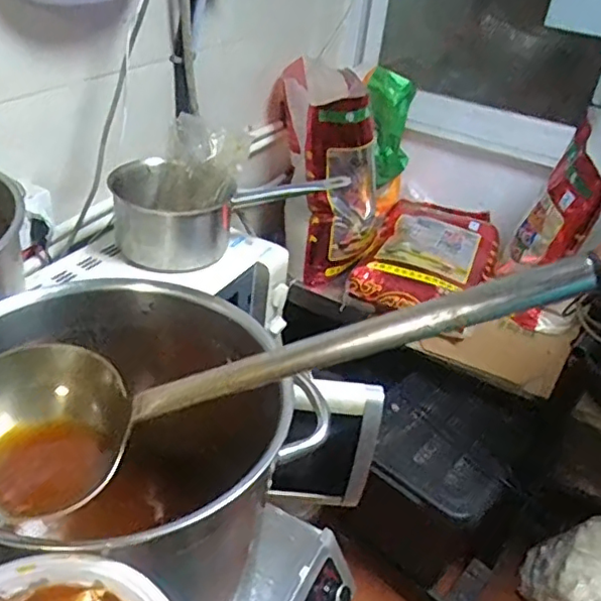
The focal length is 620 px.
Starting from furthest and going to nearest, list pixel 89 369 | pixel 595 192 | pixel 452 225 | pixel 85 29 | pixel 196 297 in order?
pixel 452 225 → pixel 595 192 → pixel 85 29 → pixel 196 297 → pixel 89 369

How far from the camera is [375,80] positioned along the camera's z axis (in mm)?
1610

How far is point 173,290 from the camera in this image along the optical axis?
63.5 cm

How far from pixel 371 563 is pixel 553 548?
478mm

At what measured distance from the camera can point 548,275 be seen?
357 millimetres

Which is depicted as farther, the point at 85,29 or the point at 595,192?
the point at 595,192

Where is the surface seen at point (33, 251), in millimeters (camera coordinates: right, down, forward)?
(-477, -88, 1108)

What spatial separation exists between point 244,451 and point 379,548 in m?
1.034

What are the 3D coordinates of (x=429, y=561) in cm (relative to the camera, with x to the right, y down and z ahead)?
(34.1, 69.2, 164.4)

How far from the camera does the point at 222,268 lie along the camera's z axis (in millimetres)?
1166

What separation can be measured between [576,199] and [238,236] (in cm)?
88.5

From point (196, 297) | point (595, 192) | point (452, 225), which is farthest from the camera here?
point (452, 225)

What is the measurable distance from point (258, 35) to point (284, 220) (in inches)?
19.90

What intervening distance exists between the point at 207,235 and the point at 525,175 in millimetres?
1306

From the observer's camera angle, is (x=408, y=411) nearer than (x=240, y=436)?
No

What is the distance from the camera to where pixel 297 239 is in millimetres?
1787

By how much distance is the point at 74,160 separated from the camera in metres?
1.176

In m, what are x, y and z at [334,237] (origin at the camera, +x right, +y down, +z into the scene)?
(0.096, -0.178, 1.751)

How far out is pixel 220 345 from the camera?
0.642m

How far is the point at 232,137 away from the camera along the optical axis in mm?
997

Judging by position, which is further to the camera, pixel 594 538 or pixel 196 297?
pixel 594 538

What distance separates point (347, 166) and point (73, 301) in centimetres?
111.0

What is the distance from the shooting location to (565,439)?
1.695 m
